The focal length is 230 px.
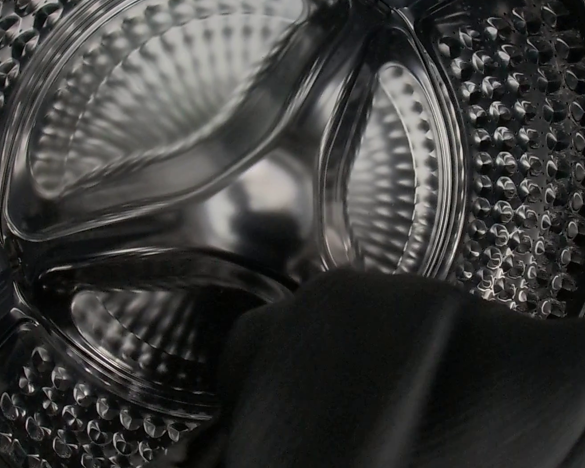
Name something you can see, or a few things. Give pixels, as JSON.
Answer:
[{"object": "drum", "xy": [153, 107]}]

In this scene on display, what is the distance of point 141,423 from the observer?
170mm

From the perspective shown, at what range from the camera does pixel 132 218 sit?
0.517 feet

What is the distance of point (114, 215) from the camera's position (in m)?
0.153

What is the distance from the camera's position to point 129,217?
0.157m

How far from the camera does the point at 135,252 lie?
6.43 inches
